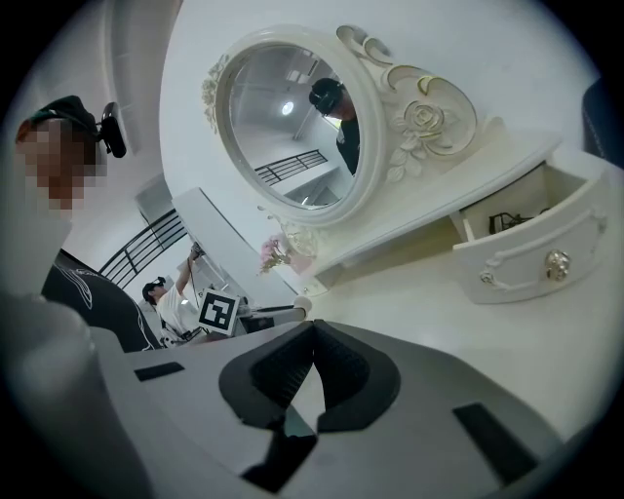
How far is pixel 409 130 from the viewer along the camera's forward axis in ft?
0.617

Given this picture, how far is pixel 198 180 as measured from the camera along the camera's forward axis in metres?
0.966

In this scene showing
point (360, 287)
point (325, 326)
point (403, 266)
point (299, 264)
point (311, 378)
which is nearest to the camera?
point (325, 326)

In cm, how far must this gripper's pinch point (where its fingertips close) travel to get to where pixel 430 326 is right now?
15.9

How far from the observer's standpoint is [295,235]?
1.850 feet

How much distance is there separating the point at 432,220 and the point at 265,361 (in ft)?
0.741

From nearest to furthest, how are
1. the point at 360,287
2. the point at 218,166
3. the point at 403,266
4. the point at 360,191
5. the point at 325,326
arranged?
1. the point at 325,326
2. the point at 403,266
3. the point at 360,191
4. the point at 360,287
5. the point at 218,166

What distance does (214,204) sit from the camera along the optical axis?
103.6 centimetres

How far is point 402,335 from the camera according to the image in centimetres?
16.1

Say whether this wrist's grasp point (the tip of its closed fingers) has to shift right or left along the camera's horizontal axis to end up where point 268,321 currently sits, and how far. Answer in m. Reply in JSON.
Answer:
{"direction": "left", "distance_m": 0.071}

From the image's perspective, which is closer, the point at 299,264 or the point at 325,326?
the point at 325,326

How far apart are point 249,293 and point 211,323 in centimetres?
82.4

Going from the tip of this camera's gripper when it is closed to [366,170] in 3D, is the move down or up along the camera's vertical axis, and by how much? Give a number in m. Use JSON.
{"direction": "up", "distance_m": 0.215}

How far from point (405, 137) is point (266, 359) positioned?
347mm

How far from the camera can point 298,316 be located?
0.272m

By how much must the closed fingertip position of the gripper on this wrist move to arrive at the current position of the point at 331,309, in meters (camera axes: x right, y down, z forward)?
(0.057, 0.110, 0.269)

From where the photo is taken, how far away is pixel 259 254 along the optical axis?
1077 mm

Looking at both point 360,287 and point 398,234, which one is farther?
point 360,287

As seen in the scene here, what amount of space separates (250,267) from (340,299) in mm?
828

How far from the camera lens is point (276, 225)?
676 mm

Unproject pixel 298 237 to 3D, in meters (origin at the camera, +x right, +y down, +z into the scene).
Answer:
(-0.051, -0.042, 0.558)

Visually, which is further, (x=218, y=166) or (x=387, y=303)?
(x=218, y=166)

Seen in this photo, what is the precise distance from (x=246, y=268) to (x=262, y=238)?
0.302 metres

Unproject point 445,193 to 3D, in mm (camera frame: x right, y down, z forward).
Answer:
(188, -78, 160)

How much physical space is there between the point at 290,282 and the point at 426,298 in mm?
922

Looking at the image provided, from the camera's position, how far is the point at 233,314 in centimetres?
21.1

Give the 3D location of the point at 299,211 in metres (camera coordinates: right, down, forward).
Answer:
(-0.042, -0.123, 0.490)
